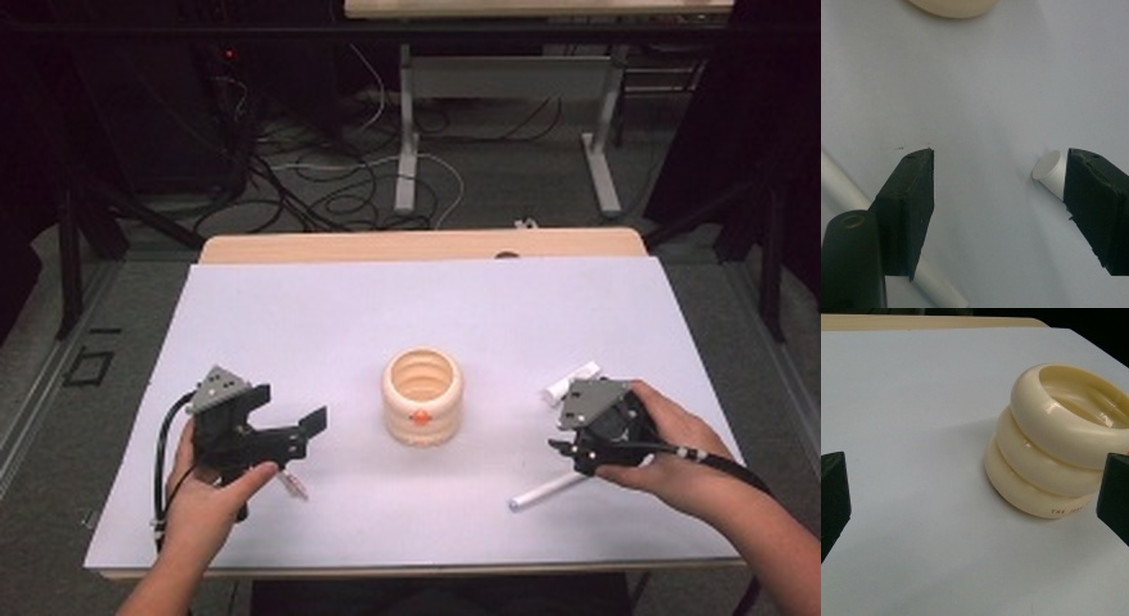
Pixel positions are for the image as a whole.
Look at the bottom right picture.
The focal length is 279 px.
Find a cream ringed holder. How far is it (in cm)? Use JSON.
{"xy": [1067, 449], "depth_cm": 18.0}
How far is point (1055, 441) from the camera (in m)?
0.18
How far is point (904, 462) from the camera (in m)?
0.25
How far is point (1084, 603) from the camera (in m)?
0.20
